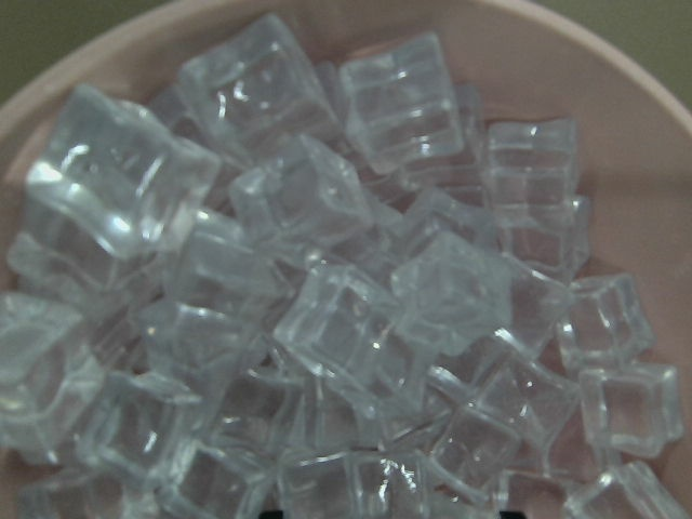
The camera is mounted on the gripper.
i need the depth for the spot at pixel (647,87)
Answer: About 0.167 m.
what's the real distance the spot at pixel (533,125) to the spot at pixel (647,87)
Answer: About 0.050 m.
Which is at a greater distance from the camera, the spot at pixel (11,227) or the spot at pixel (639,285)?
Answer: The spot at pixel (639,285).
